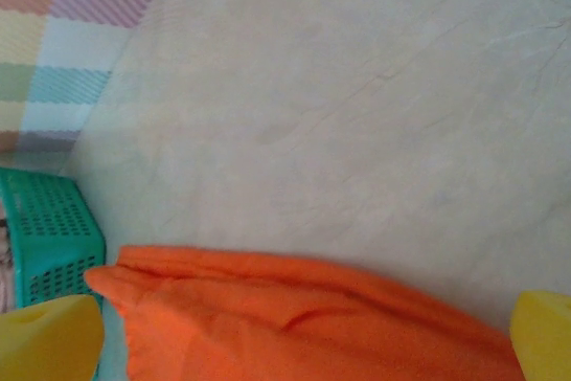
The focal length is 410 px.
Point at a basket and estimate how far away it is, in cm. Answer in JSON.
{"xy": [58, 242], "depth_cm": 49.5}
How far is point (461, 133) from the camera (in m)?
0.161
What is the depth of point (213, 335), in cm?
29.0
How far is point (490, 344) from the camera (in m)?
0.156
